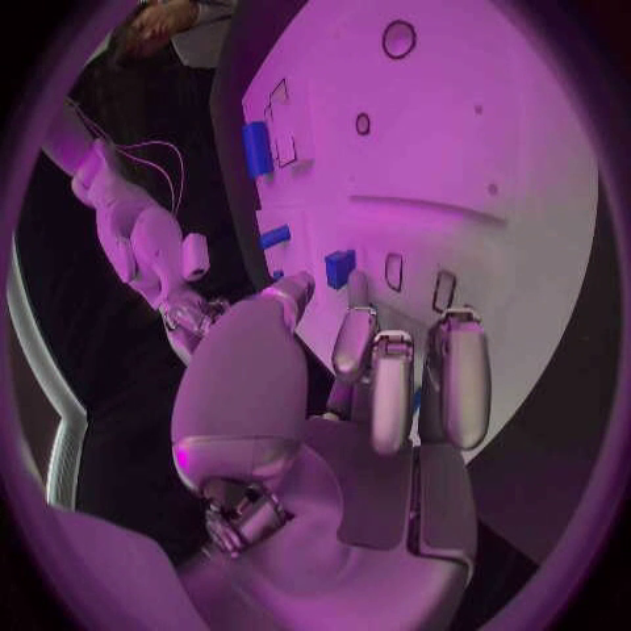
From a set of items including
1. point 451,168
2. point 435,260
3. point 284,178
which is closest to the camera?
point 451,168

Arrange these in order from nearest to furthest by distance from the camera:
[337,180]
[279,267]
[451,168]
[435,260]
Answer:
1. [451,168]
2. [435,260]
3. [337,180]
4. [279,267]

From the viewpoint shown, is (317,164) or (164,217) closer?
(317,164)

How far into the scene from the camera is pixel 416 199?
7.9cm

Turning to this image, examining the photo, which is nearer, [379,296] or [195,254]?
[379,296]

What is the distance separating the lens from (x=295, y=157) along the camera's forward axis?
5.05 inches

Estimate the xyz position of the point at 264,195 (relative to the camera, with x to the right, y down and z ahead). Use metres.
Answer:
(-0.074, -0.136, 0.221)

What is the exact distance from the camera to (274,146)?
0.16 m

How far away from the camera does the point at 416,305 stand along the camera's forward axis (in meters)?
0.11

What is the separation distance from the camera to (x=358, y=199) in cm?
11.2

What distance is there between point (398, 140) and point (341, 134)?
0.04 m

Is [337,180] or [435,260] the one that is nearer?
[435,260]

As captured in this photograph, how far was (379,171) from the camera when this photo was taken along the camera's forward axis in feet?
0.29

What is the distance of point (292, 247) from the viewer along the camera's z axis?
0.21 m

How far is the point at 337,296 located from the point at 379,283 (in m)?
0.06

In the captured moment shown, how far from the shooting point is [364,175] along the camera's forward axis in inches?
3.89

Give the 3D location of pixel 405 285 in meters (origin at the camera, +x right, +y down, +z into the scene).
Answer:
(0.057, -0.016, 0.107)

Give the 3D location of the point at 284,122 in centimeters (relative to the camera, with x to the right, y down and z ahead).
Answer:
(-3.1, -14.6, 12.8)

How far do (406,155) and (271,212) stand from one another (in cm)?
18.9

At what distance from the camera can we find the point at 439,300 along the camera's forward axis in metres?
0.09

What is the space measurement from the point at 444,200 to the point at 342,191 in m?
0.07

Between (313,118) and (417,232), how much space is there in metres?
0.11
